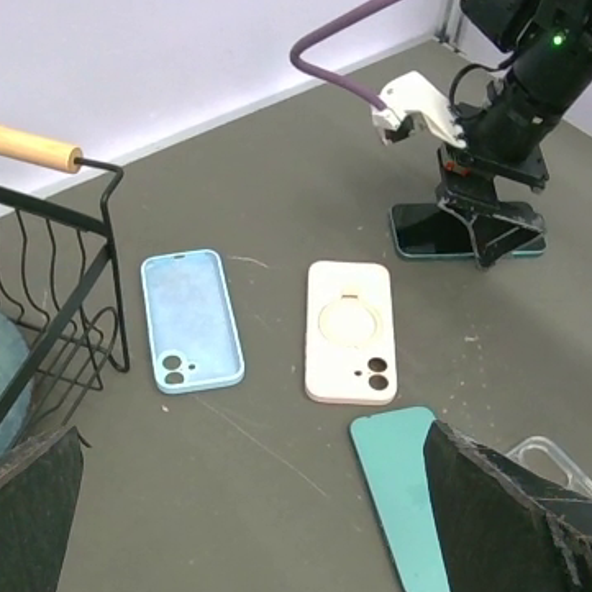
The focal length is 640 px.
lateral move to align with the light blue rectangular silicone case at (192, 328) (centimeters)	left 5.2
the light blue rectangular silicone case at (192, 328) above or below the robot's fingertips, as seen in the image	above
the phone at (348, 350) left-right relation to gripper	right
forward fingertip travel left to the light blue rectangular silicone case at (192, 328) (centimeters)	30.8
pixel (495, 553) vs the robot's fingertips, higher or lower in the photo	lower
